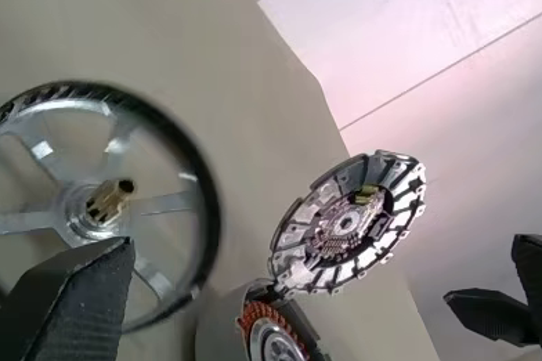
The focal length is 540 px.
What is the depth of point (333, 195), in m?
0.246
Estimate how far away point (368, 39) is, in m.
0.847
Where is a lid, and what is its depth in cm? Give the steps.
Pixel: (343, 228)
Edge pixels: (280, 292), (413, 159)
Apparent size = sqrt((413 - 280)**2 + (292 - 159)**2) = 188 px
Physical size ~ 9.1 cm
Distance from the camera = focal length * physical size / apparent size = 540 * 9.1 / 188 = 26.1 cm
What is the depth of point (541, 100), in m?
1.007
